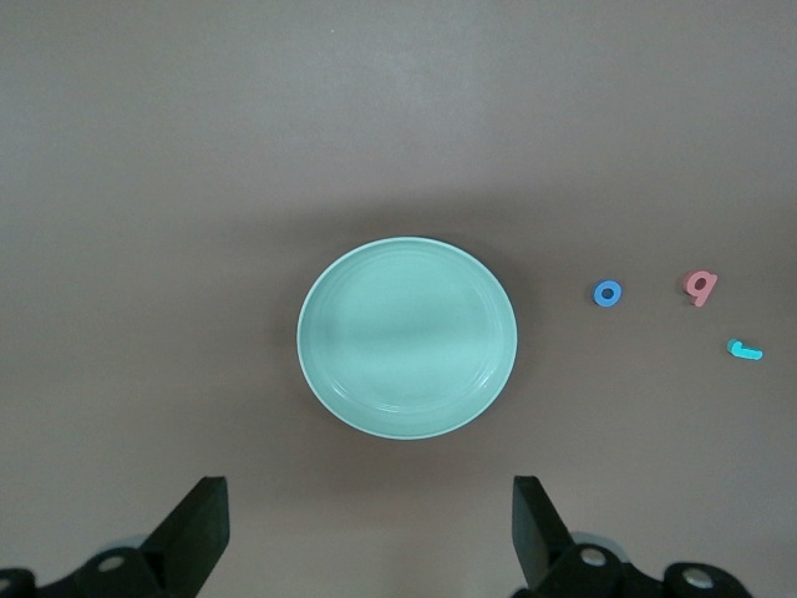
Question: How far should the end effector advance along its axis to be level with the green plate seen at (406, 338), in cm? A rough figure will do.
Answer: ~29cm.

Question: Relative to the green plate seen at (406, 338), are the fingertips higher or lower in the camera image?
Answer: Lower.

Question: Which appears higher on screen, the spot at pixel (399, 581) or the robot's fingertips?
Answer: The robot's fingertips.

